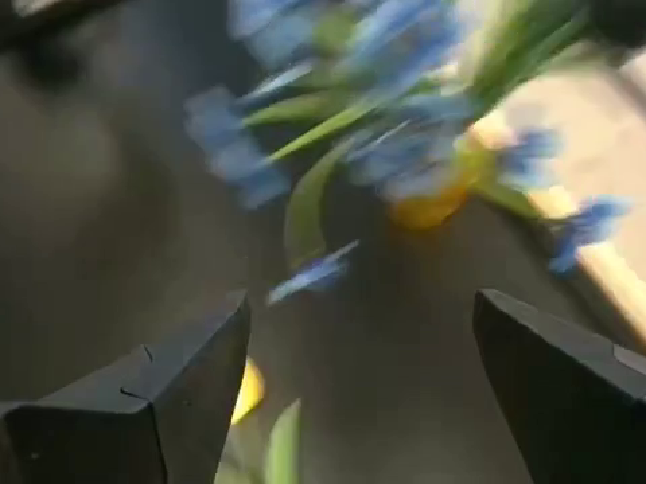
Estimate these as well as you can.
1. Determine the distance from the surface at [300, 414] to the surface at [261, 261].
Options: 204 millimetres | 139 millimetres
139 millimetres
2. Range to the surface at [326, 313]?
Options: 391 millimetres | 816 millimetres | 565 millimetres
391 millimetres
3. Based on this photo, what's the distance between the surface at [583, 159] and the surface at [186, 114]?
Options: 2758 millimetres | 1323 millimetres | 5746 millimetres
1323 millimetres
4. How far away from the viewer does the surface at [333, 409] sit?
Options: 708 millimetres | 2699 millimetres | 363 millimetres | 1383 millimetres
363 millimetres
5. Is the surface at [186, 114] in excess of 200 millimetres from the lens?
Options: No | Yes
Yes
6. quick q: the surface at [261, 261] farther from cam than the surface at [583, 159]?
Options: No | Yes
No
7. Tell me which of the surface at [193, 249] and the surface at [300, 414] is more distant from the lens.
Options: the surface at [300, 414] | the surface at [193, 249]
the surface at [193, 249]
